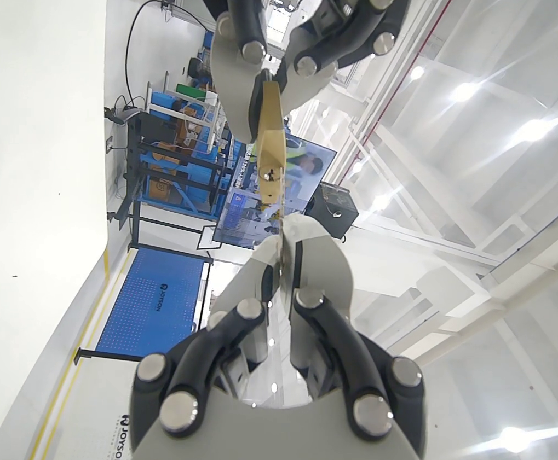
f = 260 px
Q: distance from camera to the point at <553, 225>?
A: Approximately 9.8 ft.
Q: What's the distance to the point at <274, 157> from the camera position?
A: Somewhere near 0.4 ft.
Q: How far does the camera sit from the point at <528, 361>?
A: Somewhere near 10.5 ft.
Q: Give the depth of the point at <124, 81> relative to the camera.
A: Somewhere near 6.5 ft.
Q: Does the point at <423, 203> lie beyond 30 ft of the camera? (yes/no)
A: no
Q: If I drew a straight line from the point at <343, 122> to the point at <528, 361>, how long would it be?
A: I'd say 14.6 ft.
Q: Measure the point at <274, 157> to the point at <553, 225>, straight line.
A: 14.1 ft
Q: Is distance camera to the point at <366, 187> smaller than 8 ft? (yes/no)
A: no
